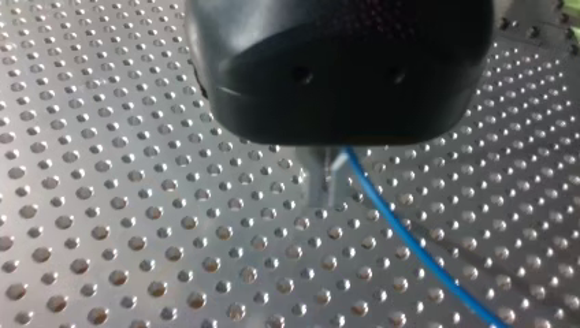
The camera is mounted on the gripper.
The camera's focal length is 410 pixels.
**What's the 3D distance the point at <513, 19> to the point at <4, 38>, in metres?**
It comes to 0.445 m.

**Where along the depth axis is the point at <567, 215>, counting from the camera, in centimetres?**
That's 27.6 cm.

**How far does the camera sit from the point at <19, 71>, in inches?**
It's 11.0 in away.

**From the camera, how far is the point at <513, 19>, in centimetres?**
It's 41.6 cm away.

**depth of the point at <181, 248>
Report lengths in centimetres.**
The depth is 22.1 cm.

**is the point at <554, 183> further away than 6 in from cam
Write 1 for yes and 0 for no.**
1

